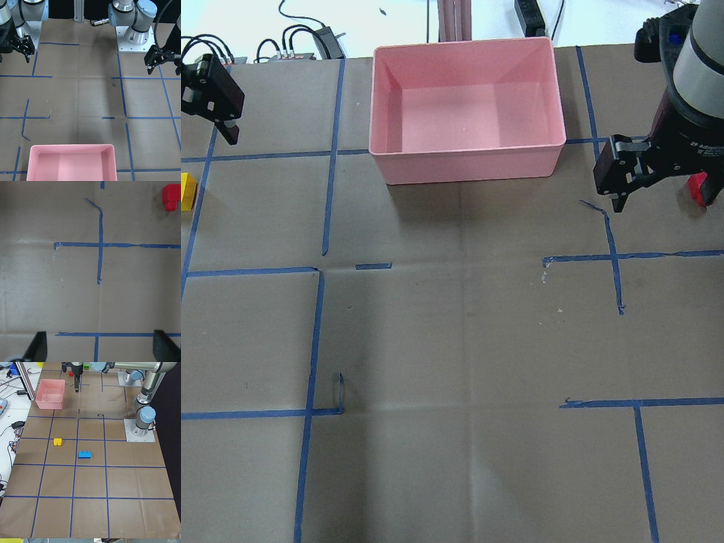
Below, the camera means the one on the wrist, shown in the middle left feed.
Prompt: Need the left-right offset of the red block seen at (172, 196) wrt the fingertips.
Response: 186 millimeters right

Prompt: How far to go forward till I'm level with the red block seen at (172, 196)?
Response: 267 millimeters

